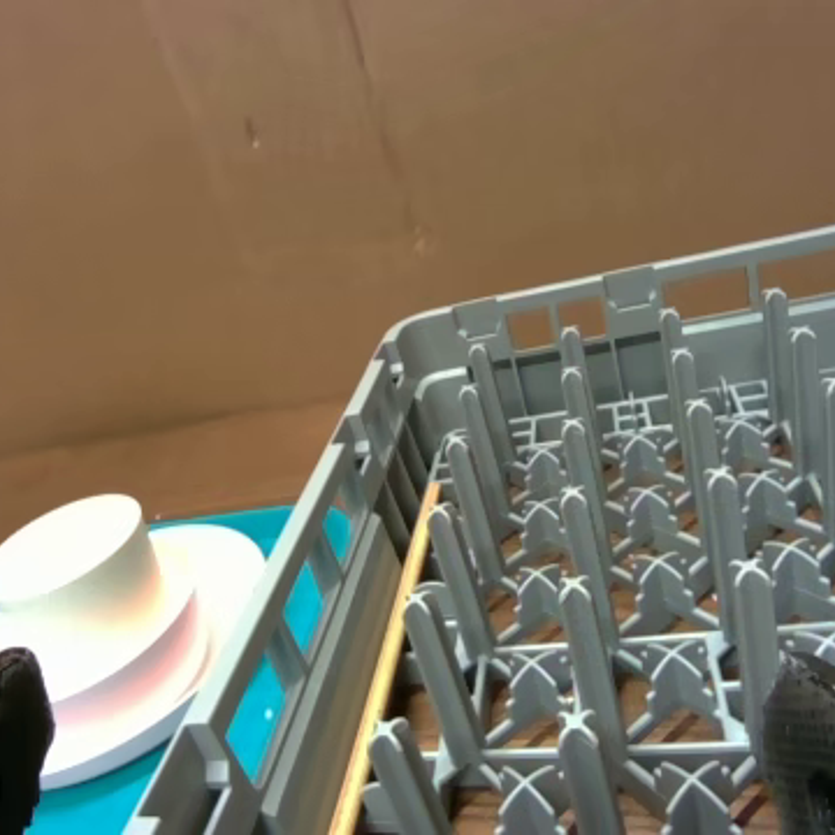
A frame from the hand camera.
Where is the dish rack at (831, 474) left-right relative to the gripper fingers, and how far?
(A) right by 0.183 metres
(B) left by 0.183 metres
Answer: (A)
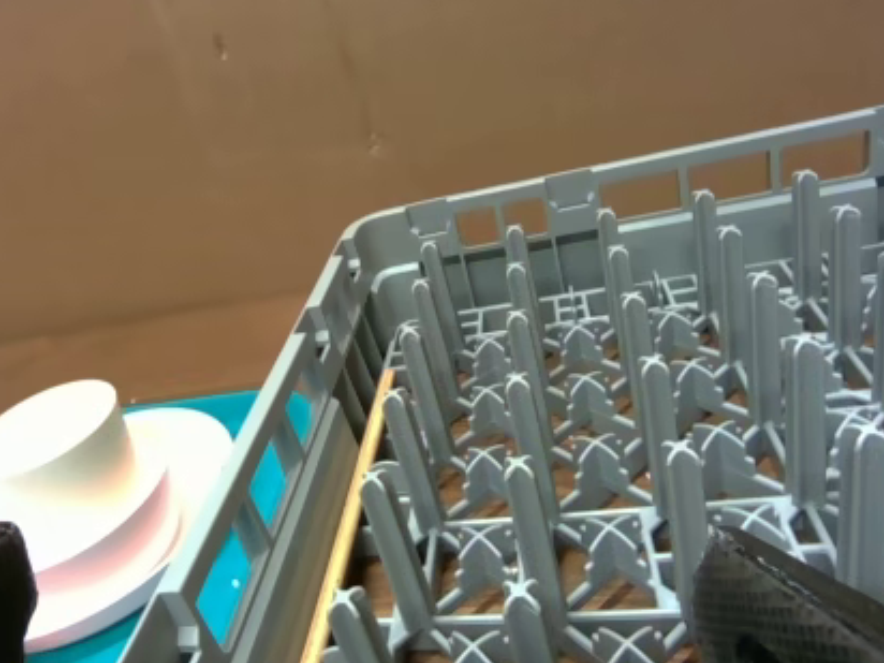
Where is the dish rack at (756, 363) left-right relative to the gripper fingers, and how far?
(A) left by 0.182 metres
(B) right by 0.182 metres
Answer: (B)
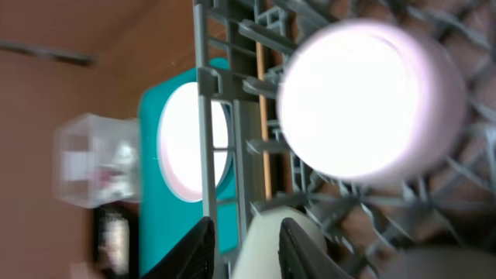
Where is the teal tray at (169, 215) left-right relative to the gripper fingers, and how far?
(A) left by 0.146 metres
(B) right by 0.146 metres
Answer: (A)
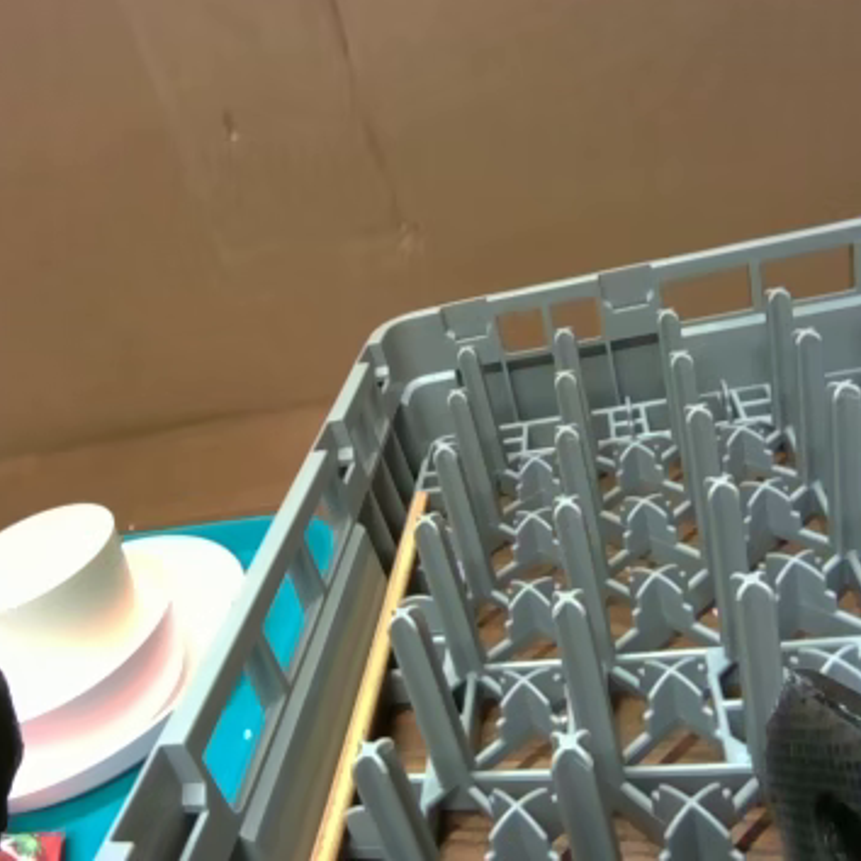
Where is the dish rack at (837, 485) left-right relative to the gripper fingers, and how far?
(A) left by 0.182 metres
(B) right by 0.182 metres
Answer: (B)
